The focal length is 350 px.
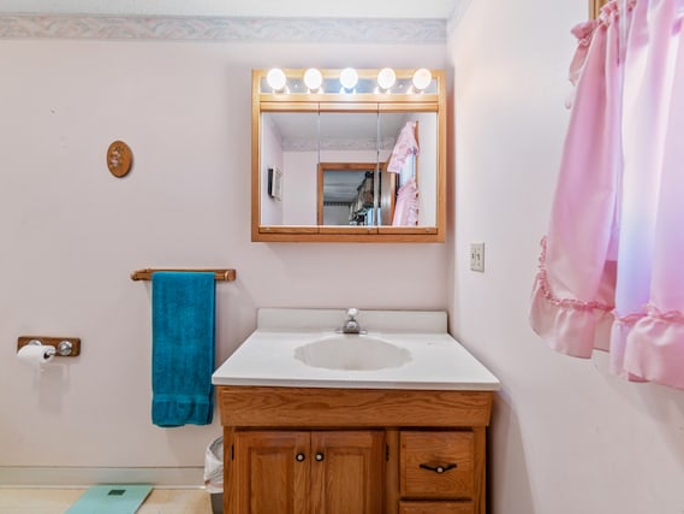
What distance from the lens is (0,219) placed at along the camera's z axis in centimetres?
165

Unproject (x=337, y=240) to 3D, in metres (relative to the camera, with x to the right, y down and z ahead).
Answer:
(-0.02, -0.08, 1.58)

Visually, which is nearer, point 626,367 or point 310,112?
point 626,367

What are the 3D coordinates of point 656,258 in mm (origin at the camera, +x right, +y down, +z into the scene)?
(385, 1, 431)

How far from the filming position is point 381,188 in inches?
63.2

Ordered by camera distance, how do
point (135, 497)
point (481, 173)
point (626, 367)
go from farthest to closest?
point (135, 497) > point (481, 173) > point (626, 367)

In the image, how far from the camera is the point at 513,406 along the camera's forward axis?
103 centimetres

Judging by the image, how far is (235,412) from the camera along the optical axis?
1.10 m

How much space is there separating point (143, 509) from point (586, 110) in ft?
6.83

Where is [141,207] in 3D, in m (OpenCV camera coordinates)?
(-0.96, -0.23, 1.66)

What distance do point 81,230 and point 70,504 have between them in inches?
48.7

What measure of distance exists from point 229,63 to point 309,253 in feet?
3.21

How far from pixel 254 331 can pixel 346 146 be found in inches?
38.3

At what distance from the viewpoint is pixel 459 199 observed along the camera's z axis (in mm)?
1498

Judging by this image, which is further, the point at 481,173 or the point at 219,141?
the point at 219,141

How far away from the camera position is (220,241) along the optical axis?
5.50ft

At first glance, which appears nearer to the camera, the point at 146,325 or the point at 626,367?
the point at 626,367

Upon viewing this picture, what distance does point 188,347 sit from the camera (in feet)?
5.13

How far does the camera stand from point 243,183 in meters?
1.68

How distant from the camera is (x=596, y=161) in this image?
574 millimetres

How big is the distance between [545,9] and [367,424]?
4.08 ft

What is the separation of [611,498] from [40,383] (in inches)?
86.7

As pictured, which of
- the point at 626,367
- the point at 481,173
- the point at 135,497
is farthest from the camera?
the point at 135,497
